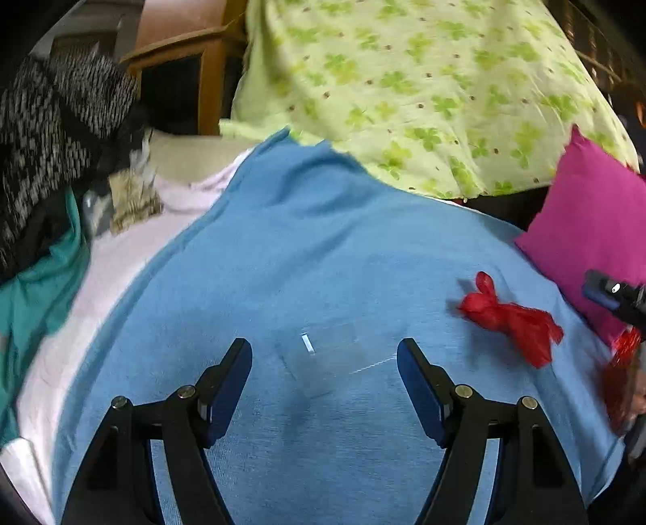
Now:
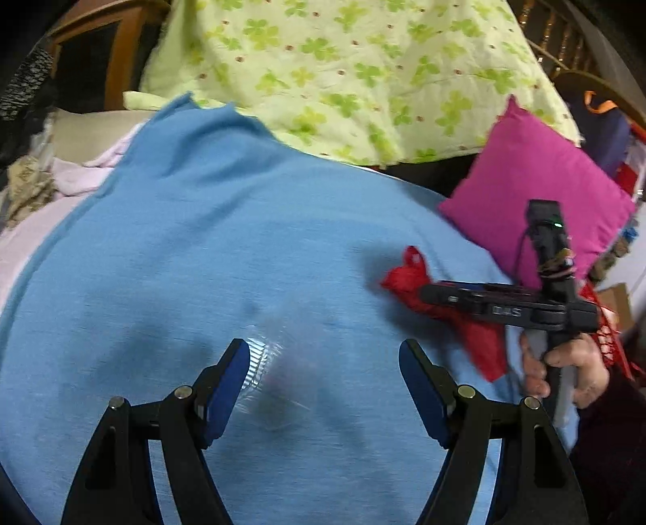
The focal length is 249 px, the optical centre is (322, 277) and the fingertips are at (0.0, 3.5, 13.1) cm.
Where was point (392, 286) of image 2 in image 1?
[466, 310]
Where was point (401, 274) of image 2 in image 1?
[473, 298]
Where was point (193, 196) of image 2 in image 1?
[300, 226]
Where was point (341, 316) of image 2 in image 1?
[421, 338]
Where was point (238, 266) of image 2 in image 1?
[340, 294]
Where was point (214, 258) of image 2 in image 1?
[320, 286]
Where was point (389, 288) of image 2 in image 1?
[464, 312]
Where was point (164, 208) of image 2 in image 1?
[274, 235]
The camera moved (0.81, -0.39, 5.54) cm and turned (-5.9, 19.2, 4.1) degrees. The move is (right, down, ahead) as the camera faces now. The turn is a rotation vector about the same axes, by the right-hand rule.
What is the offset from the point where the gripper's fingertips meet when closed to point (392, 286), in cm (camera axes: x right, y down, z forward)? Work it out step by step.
In image 1: (466, 310)
Lens distortion: too large to triangulate
Depth by eye ≈ 23.7 cm
Right of the camera = (x − centre x) × depth / focal length = (392 − 322) × 23.7 / 249 = 6.7 cm
Down from the camera = (y − centre y) × depth / focal length = (286 − 277) × 23.7 / 249 = 0.9 cm
Offset = (right, down, depth) − fingertips = (6.7, 0.9, 23.7) − (0.0, 3.5, 13.1) = (6.7, -2.6, 10.6) cm
Is that point where the fingertips would close? no
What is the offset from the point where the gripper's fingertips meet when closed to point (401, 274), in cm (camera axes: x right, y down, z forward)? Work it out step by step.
In image 1: (473, 298)
Lens distortion: too large to triangulate
Depth by eye ≈ 23.5 cm
Right of the camera ≈ 7.7 cm
Down from the camera ≈ -0.3 cm
Offset = (right, down, depth) − fingertips = (7.7, -0.3, 23.5) − (0.0, 3.5, 13.1) = (7.7, -3.8, 10.4) cm
Is that point where the fingertips would close? no
